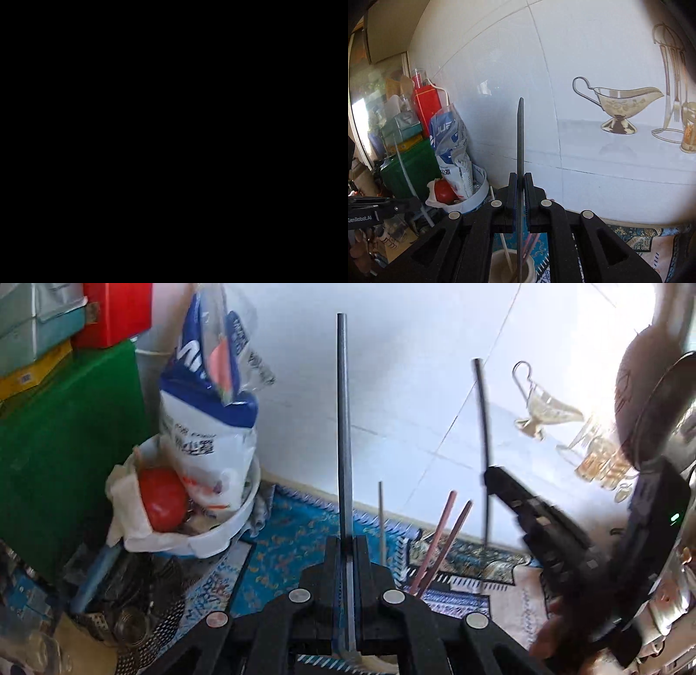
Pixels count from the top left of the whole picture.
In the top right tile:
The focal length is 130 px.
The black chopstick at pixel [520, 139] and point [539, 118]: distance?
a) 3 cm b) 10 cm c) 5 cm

b

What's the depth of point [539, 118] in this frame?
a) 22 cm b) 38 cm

a

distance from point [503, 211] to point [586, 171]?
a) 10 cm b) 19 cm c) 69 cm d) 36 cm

b

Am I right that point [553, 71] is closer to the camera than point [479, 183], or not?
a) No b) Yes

b

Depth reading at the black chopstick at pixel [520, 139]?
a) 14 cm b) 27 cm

a

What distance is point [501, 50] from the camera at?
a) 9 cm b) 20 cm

b

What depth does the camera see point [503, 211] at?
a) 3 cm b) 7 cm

b

